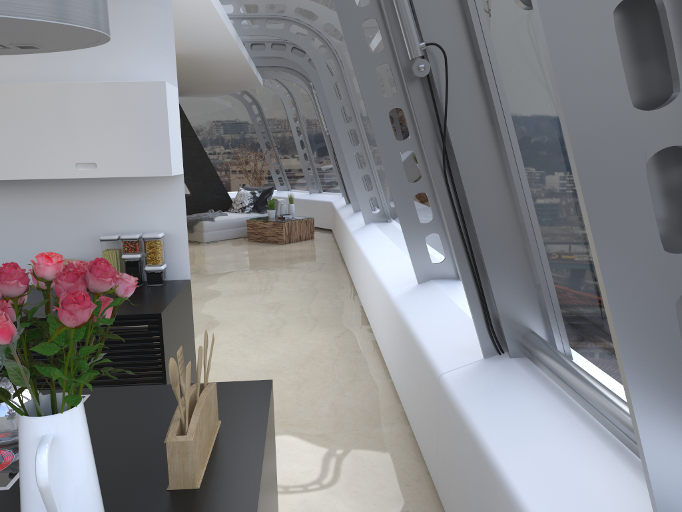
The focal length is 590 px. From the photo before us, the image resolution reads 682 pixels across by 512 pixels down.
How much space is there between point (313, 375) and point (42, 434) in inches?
131

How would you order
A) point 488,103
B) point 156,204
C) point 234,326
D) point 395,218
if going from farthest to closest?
point 395,218
point 234,326
point 156,204
point 488,103

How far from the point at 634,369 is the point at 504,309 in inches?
51.2

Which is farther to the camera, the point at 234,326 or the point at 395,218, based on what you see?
the point at 395,218

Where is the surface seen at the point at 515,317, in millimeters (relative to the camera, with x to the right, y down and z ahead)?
(752, 262, 2542)

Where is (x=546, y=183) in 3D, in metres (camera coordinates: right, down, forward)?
(0.74, -0.26, 2.13)

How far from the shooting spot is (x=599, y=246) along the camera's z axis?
1186 mm

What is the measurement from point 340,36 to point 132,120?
358cm

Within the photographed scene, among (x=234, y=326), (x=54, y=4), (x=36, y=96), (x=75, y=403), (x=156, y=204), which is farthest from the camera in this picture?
(x=234, y=326)

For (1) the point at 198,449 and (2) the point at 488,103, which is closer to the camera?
(1) the point at 198,449

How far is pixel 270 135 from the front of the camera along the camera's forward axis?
554 inches

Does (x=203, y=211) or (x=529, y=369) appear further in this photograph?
(x=203, y=211)

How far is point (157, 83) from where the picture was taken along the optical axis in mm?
3222

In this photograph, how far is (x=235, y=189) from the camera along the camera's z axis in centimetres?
1410

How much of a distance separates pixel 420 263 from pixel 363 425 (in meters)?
1.20

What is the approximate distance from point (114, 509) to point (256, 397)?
25.2 inches

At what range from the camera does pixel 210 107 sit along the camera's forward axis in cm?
1364

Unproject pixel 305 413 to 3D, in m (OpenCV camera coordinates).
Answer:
(-0.23, 1.00, 3.76)

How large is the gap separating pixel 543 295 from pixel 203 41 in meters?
5.53

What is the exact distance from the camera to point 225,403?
6.14 feet

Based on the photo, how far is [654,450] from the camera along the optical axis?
1272 mm

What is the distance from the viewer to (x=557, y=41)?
1.11 meters

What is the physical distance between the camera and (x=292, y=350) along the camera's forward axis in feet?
16.3
